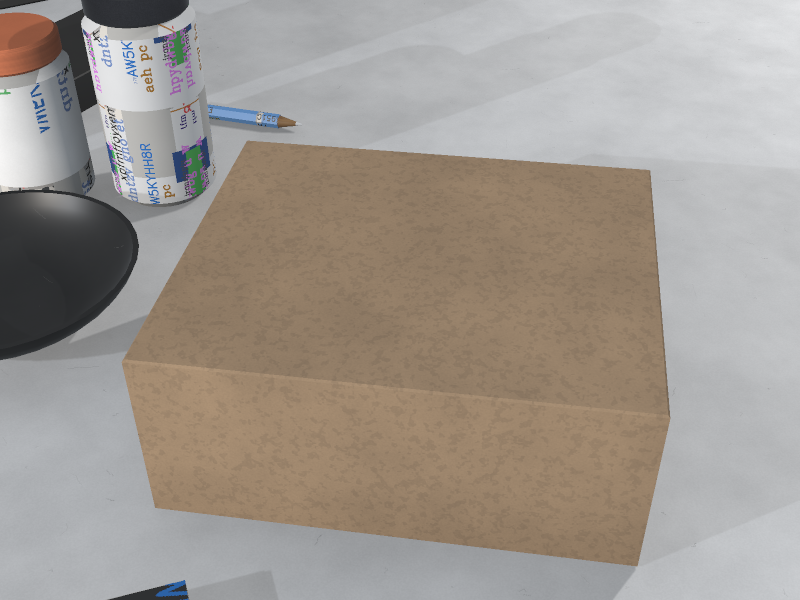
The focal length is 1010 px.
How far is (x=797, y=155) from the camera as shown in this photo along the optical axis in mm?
652

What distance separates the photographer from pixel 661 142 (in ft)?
2.186

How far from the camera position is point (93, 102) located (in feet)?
2.328

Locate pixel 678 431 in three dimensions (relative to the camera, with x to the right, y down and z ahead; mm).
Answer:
(126, 59, 455)

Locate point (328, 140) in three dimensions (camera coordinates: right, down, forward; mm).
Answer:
(-48, -106, 670)

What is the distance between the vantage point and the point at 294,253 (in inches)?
16.67

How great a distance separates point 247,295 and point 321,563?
0.110 meters

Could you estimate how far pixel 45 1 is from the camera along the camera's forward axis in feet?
2.847

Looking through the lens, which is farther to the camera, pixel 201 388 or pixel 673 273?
pixel 673 273

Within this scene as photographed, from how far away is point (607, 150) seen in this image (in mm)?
658

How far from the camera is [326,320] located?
38.8 centimetres

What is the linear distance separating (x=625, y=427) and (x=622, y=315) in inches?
2.15

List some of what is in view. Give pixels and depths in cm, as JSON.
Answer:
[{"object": "box", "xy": [413, 352], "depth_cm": 37.3}]

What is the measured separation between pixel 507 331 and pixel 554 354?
0.021 meters

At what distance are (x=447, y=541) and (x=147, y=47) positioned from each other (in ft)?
1.017

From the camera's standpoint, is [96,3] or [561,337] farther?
[96,3]

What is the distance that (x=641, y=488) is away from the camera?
36.8 centimetres

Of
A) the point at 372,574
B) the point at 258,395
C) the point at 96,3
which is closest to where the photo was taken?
the point at 258,395
